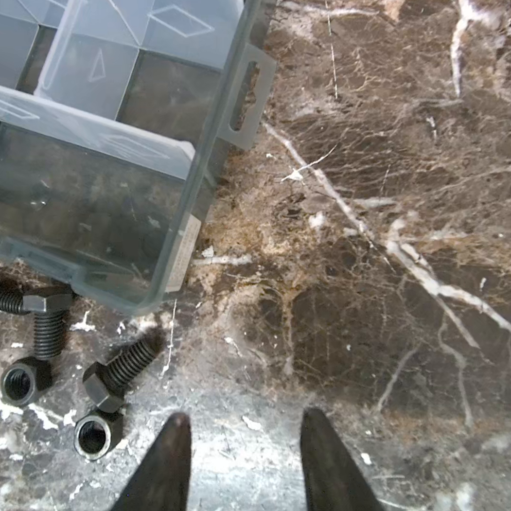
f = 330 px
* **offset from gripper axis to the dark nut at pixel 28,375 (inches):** left: 4.5 / down: 1.9
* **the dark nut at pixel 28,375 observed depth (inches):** 6.8
